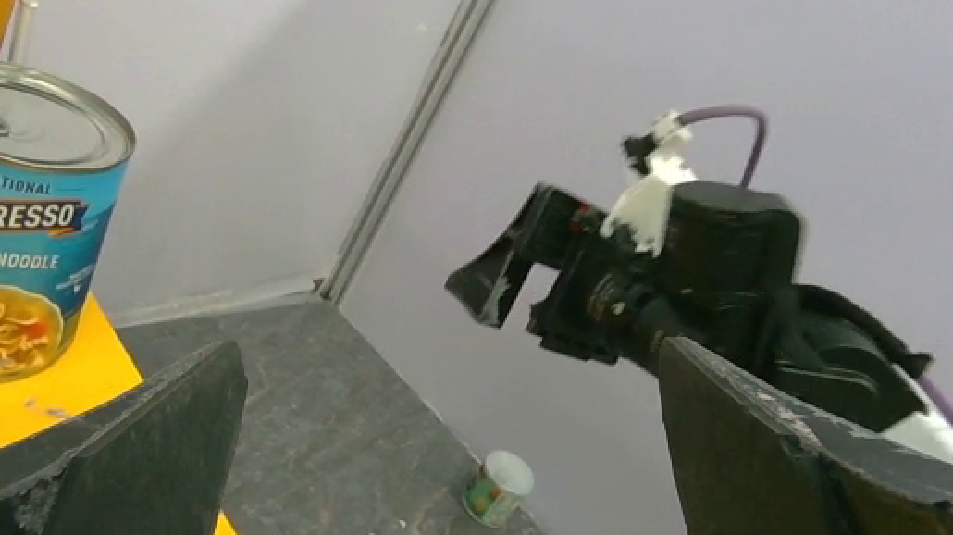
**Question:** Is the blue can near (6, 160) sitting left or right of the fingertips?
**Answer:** Left, that's it.

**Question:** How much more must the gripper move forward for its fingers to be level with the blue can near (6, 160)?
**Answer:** 4.4 in or so.

